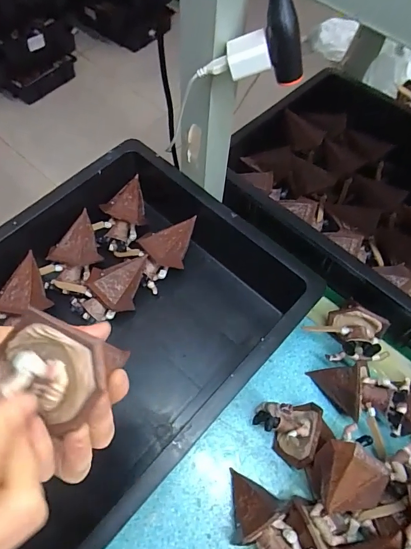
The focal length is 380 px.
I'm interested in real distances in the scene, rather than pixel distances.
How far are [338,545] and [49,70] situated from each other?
5.898 ft

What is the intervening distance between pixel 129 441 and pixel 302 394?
0.667 ft

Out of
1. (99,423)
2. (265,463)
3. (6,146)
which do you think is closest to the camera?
(99,423)

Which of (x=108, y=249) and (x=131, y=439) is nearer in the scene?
(x=131, y=439)

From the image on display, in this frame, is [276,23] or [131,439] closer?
[276,23]

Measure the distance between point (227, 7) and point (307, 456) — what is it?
0.40 meters

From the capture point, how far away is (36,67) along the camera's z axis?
153.0 centimetres

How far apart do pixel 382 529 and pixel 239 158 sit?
48.0 centimetres

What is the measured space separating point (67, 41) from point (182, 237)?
1501 millimetres

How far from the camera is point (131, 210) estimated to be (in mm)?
496

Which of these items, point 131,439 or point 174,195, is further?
point 174,195

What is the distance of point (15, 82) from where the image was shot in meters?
1.53

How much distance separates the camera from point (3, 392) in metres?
0.17

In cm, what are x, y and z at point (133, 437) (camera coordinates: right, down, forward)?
(-7.9, 18.0, 41.8)

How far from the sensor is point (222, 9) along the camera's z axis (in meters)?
0.30

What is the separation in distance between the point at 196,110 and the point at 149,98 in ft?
5.20

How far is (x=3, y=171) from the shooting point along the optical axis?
165.5 cm

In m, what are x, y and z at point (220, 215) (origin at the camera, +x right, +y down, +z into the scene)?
(0.018, -0.069, 0.448)

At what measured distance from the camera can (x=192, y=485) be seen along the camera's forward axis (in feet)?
1.31

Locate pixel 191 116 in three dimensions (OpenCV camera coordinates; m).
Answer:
(-0.015, -0.159, 0.389)

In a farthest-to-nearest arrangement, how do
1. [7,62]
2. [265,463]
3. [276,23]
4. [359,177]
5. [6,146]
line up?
[6,146]
[7,62]
[359,177]
[265,463]
[276,23]

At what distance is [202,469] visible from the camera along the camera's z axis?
0.41 meters

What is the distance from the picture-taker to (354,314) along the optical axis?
448mm
